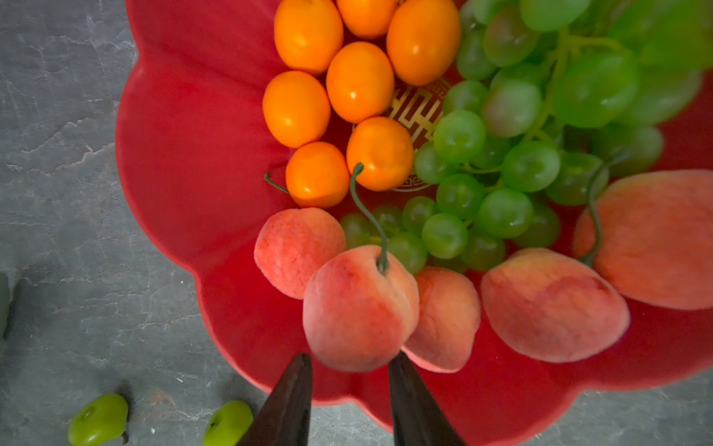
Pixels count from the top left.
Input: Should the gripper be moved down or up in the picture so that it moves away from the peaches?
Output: down
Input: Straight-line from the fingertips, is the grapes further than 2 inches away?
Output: yes
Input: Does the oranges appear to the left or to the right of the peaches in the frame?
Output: left
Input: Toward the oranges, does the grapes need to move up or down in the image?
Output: up
